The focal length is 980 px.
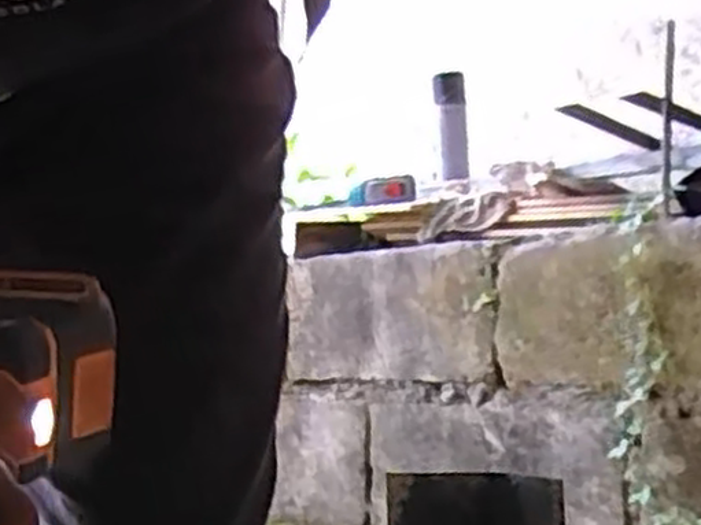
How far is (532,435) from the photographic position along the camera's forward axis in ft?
3.980

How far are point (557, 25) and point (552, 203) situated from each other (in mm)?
674

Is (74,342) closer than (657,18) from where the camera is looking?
Yes

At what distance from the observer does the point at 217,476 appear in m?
0.441

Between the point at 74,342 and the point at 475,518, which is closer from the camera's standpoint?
the point at 475,518

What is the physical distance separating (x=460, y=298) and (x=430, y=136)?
0.665 m

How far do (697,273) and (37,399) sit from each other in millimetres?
899

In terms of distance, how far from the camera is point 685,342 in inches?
43.51

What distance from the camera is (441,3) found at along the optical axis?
6.526 ft

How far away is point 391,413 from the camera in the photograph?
53.65 inches

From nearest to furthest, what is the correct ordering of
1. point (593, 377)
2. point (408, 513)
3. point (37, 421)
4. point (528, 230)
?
point (408, 513)
point (37, 421)
point (593, 377)
point (528, 230)

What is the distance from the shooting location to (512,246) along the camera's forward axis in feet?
4.207

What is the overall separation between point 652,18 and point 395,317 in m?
0.785

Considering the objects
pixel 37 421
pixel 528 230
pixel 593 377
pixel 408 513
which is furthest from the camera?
pixel 528 230

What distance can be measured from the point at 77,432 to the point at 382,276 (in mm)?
1038

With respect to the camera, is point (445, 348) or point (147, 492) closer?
point (147, 492)

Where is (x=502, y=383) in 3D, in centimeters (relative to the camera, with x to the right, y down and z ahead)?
(18.8, 15.2, 125.2)

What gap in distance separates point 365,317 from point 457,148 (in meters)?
0.343

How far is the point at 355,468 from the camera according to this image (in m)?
1.384

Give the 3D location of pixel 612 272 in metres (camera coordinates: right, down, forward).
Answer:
(0.293, 0.014, 1.163)

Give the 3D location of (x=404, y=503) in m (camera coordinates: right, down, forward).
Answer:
(0.015, 0.067, 0.272)

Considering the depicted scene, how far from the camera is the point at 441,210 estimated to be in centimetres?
140.0

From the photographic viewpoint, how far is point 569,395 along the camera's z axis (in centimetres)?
118.4
